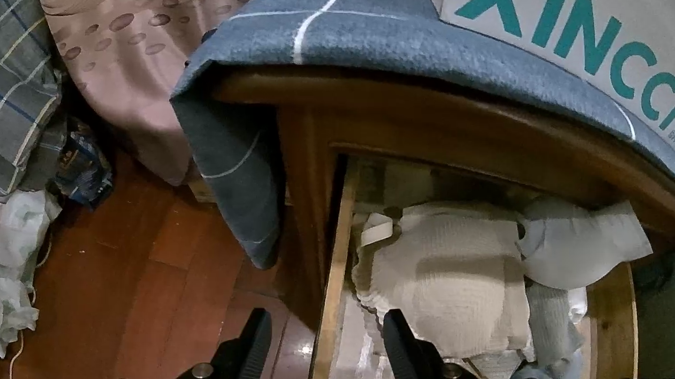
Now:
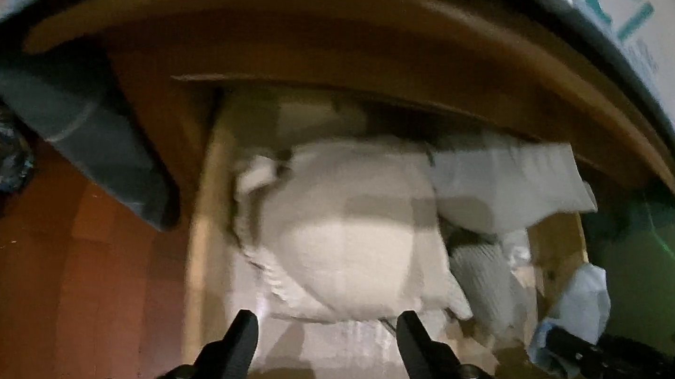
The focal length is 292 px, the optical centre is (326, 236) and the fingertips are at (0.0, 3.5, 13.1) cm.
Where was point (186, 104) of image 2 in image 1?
[328, 165]
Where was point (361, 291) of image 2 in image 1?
[460, 333]
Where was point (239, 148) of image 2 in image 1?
[357, 204]
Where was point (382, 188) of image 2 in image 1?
[480, 247]
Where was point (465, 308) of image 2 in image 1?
[531, 350]
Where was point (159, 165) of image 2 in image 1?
[281, 210]
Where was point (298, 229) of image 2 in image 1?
[409, 280]
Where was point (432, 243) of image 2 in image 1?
[518, 295]
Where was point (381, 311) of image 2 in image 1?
[476, 349]
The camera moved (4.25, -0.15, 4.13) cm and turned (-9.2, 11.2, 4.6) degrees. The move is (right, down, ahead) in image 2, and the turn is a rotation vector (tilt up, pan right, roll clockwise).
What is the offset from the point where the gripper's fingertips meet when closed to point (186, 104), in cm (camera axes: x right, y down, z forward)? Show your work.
In image 1: (328, 165)
Lens distortion: too large to triangulate
Depth ≈ 14.8 cm
Right of the camera ≈ -8.4 cm
Down from the camera ≈ -8.0 cm
From the fingertips = (right, down, depth) - fingertips = (-8.4, -8.0, 14.8) - (0.0, 3.5, 13.1) = (-8.4, -11.5, 1.7) cm
If I closed now, would that point be between the fingertips? no
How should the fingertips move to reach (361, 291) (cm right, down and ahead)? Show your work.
In image 1: (460, 333)
Lens distortion: too large to triangulate
Depth ≈ 16.9 cm
Right of the camera = (x - centre x) · depth / focal length = (361 - 326) · 16.9 / 292 = 2.0 cm
Down from the camera = (y - centre y) · depth / focal length = (291 - 236) · 16.9 / 292 = 3.2 cm
From the fingertips = (right, down, depth) - fingertips = (2.0, 3.2, 16.9) - (0.0, 3.5, 13.1) = (2.0, -0.3, 3.8) cm
If I closed now, would that point be between the fingertips? no
